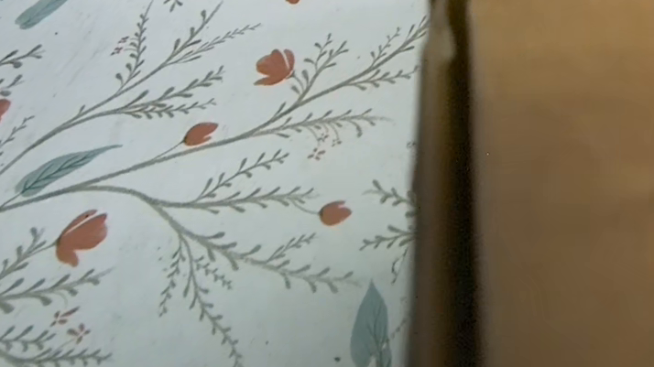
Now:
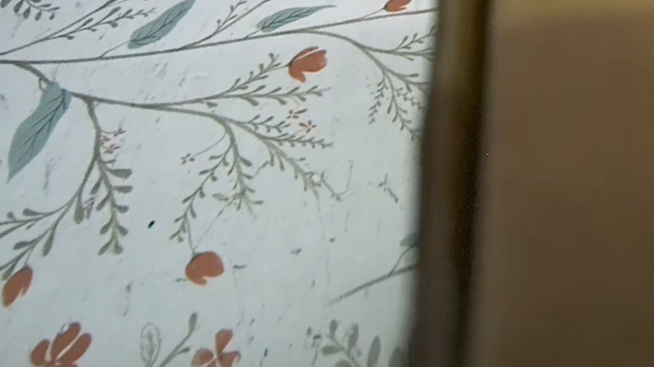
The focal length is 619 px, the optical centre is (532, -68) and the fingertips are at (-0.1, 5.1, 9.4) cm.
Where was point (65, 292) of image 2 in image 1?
out of view
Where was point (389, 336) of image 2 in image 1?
out of view
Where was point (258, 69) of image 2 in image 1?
[15, 254]
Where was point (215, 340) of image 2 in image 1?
out of view
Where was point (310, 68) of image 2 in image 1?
[85, 243]
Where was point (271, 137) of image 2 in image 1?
[29, 359]
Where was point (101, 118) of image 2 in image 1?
out of view
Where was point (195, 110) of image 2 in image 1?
out of view
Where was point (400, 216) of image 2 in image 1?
out of view
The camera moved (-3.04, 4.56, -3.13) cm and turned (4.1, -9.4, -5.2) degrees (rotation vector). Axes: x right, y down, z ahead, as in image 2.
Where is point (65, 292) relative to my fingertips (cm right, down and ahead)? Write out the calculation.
In image 1: out of view, so can't triangulate
Depth by eye ≈ 18.3 cm
Right of the camera ≈ -13.9 cm
Down from the camera ≈ 10.0 cm
From the fingertips = (right, down, depth) - fingertips = (-13.9, 10.0, 18.3) - (-0.1, 5.1, 9.4) = (-13.8, 4.9, 8.9) cm
Between the fingers? no
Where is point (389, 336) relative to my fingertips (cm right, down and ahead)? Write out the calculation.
In image 1: out of view, so can't triangulate
Depth by eye ≈ 16.8 cm
Right of the camera ≈ -3.9 cm
Down from the camera ≈ 10.3 cm
From the fingertips = (right, down, depth) - fingertips = (-3.9, 10.3, 16.8) - (-0.1, 5.1, 9.4) = (-3.8, 5.2, 7.4) cm
Between the fingers? no
